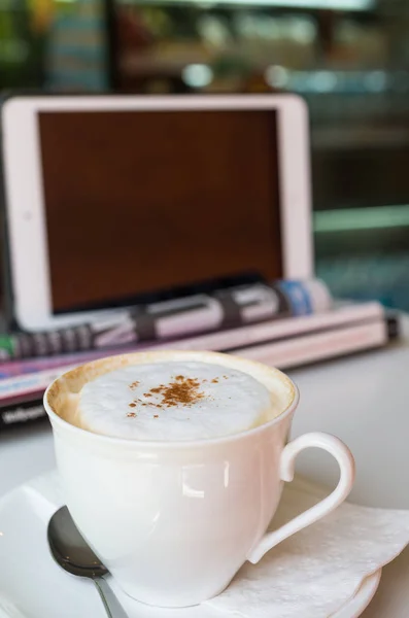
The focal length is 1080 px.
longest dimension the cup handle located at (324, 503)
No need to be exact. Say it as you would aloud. five centimetres
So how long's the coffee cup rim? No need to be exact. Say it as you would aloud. nine centimetres
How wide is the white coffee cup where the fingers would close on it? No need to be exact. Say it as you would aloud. ten centimetres
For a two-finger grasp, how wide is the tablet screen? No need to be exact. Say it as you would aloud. sixteen centimetres
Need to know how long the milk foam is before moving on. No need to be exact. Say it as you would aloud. seven centimetres
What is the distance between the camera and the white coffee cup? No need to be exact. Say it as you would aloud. thirty-seven centimetres
